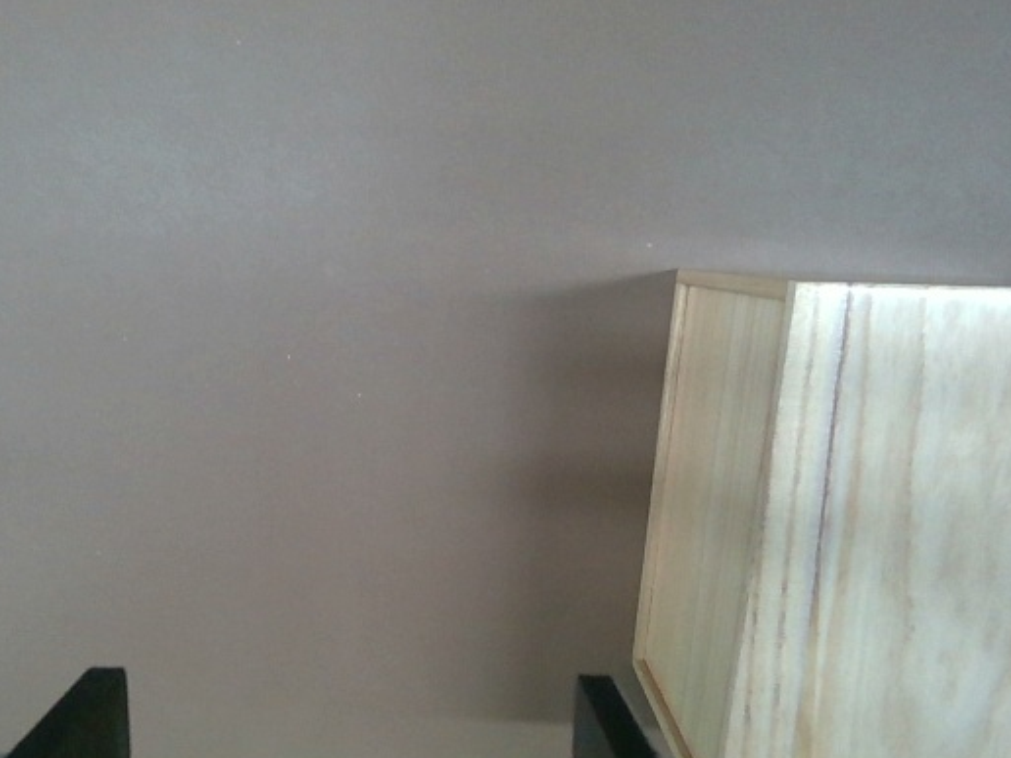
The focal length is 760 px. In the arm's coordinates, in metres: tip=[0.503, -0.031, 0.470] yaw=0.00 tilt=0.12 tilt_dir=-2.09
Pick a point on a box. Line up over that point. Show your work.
Box: pixel (835, 580)
Going straight down, the gripper lands at: (422, 395)
Gap right in the picture ≈ 0.240 m
Gap up in the picture ≈ -0.078 m
Picture right, in the arm's axes = (cos(yaw), sin(yaw)) = (cos(0.00), sin(0.00)) = (1.000, 0.000)
Picture up, in the arm's axes = (-sin(yaw), cos(yaw)) = (0.000, 1.000)
Move = gap right · picture right + gap up · picture up = 0.240 · (1.000, 0.000) + (-0.078) · (0.000, 1.000) = (0.240, -0.078) m
New position = tip + move = (0.503, -0.031) + (0.240, -0.078) = (0.743, -0.109) m
Distance to move = √(0.240² + (-0.078)²) = 0.252 m
Lined up already (within 0.02 m)? 0.252 ≥ 0.02, so no
